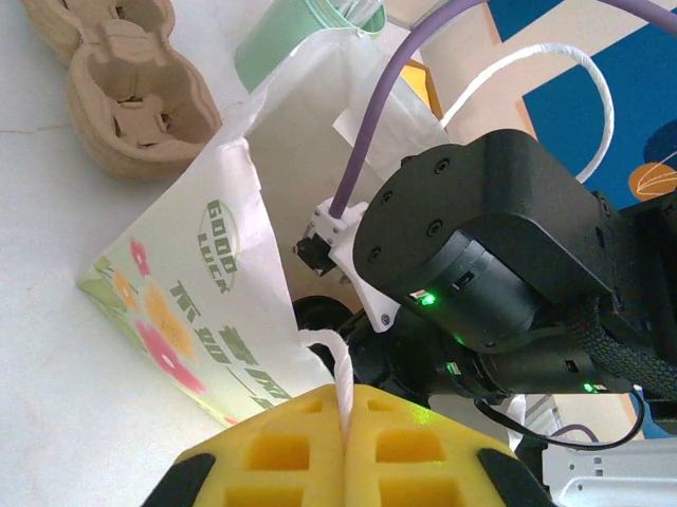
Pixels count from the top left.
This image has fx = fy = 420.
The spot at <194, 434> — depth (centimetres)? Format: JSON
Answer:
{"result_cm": 35.3}
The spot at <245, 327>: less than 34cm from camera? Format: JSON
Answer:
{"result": true}
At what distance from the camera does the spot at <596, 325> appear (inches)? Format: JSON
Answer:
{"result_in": 5.1}
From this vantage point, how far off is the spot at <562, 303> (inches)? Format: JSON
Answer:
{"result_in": 5.4}
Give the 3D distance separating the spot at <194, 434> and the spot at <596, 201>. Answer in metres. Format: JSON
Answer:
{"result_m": 0.345}
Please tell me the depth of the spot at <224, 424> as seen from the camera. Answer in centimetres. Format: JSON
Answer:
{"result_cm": 34.7}
